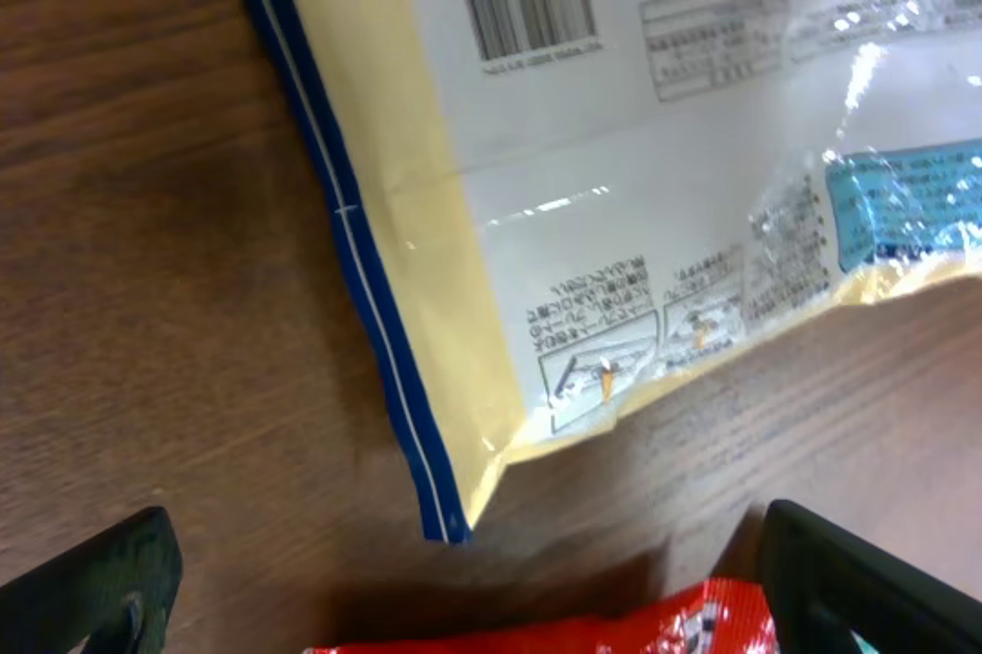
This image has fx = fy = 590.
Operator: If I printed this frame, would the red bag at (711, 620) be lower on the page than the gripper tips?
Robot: Yes.
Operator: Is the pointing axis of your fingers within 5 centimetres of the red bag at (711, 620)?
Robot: No.
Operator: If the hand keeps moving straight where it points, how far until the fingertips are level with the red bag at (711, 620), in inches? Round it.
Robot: Still 2 inches.
